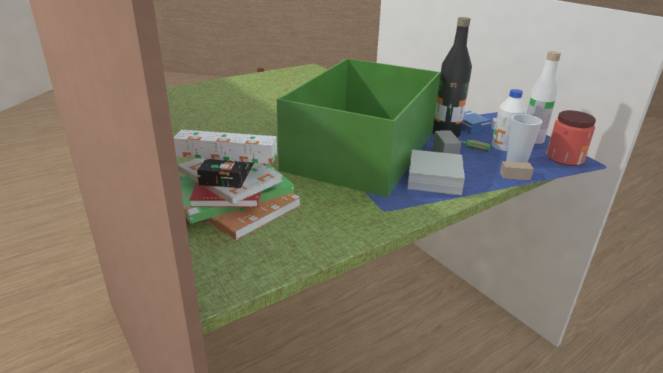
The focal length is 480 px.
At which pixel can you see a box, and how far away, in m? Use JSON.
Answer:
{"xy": [516, 170], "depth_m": 1.072}

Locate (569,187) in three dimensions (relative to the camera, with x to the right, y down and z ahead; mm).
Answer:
(742, 3, 1492)

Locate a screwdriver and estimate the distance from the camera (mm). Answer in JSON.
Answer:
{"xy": [477, 145], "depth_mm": 1206}

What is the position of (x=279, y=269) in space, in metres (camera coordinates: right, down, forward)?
(-0.086, 0.136, 0.790)

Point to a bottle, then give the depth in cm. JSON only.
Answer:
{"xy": [453, 83], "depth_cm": 120.4}

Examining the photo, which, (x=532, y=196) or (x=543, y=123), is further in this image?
(x=532, y=196)

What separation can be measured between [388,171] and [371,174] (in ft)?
0.13

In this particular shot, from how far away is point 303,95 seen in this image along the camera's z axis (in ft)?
3.64

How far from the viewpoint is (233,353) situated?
1632mm

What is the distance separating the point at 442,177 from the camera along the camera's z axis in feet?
3.29

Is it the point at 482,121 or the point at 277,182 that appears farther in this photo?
the point at 482,121

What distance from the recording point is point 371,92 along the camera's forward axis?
131.8 centimetres

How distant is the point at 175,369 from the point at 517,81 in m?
1.30

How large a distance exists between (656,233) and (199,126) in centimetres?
223.8

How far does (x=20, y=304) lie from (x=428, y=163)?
1655 millimetres

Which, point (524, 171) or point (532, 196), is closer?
point (524, 171)

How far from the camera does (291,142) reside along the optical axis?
1.04 meters

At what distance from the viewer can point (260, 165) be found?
38.06 inches

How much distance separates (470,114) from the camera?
135.1 cm

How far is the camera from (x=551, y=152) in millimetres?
1164
